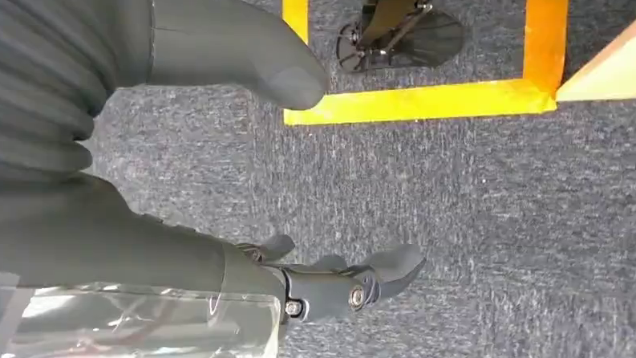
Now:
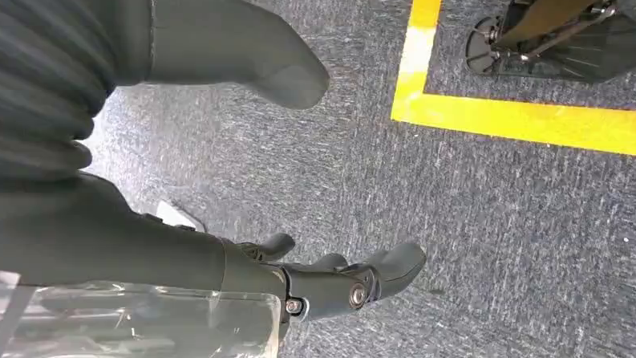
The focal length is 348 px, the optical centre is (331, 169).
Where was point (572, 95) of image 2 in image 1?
[424, 78]
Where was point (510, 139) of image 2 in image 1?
[387, 121]
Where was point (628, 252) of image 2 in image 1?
[487, 190]
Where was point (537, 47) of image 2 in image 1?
[390, 41]
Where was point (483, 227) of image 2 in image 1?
[383, 200]
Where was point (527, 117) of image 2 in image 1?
[396, 101]
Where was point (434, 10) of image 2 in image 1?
[303, 24]
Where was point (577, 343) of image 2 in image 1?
[471, 272]
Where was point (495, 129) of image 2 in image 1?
[374, 115]
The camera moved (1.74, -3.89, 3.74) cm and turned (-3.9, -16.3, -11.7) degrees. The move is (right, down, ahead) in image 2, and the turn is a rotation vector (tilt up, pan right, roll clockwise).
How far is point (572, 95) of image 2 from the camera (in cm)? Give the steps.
In image 1: (424, 78)
Lens distortion: small
Corrected for the turn = (424, 78) rotated by (3.9, 16.3, 11.7) degrees = (568, 73)
Disparity in y = 73 − 95 = -22 px
Pixels from centre = 73 − 169 = -96 px
Depth = (focal length × move down − pixels from centre × move ahead) ÷ disparity = (348 × (-3.89) − (-96) × 3.74) ÷ (-22) = (-1353.72 − (-359.04)) ÷ (-22) = -994.68 ÷ (-22) = 45.2 cm
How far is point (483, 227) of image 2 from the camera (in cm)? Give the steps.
In image 1: (383, 200)
Lens distortion: small
Corrected for the turn = (383, 200) rotated by (3.9, 16.3, 11.7) degrees = (485, 199)
Disparity in y = 199 − 227 = -28 px
Pixels from centre = 199 − 169 = 30 px
Depth = (focal length × move down − pixels from centre × move ahead) ÷ disparity = (348 × (-3.89) − 30 × 3.74) ÷ (-28) = (-1353.72 − 112.2) ÷ (-28) = -1465.92 ÷ (-28) = 52.4 cm
